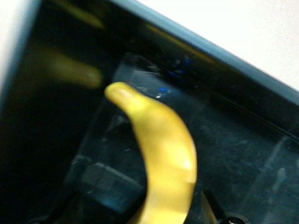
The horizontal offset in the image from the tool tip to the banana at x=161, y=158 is 15 mm right.
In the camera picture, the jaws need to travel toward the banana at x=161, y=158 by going up.
